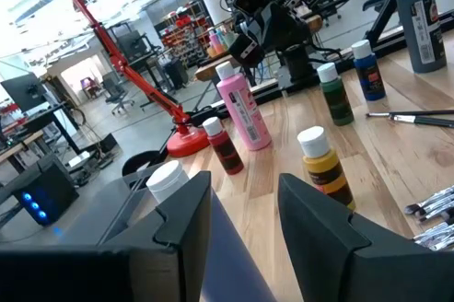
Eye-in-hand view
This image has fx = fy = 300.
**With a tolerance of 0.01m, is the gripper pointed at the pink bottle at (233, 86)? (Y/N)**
N

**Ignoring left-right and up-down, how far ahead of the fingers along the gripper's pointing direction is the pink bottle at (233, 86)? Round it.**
0.40m

